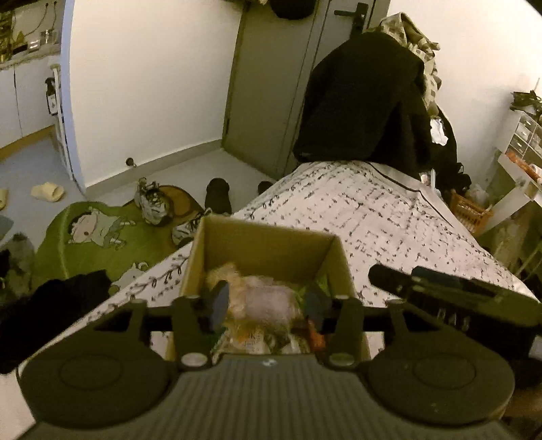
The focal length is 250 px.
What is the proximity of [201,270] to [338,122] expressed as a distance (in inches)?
18.98

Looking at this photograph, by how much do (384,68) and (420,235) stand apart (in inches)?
14.84

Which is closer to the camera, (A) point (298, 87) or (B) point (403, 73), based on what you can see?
(B) point (403, 73)

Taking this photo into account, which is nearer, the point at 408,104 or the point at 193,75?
the point at 408,104

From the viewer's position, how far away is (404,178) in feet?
1.811

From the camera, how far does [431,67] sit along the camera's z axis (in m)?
0.517

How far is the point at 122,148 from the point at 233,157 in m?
0.687

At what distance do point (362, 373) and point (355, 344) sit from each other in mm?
14

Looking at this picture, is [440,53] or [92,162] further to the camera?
[92,162]

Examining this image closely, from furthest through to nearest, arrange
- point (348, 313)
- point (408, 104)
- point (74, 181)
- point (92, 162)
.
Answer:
1. point (74, 181)
2. point (92, 162)
3. point (408, 104)
4. point (348, 313)

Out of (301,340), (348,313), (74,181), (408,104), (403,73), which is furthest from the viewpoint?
(74,181)

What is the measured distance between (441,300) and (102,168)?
128.1 centimetres

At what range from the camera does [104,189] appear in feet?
3.363

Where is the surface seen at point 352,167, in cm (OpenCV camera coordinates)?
(20.7, -14.5, 58.7)

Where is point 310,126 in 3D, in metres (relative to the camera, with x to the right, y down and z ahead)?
(0.110, -0.261, 0.621)

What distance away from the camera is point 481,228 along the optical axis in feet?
1.584

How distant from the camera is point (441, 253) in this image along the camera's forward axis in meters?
0.417

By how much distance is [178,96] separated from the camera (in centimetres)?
110.7

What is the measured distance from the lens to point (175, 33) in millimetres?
850

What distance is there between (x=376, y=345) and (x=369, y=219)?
0.809 ft

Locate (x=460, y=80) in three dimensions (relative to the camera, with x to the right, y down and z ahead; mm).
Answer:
(725, -550, 620)

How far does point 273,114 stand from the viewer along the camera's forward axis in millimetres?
1245

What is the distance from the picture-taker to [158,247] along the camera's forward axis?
0.884m
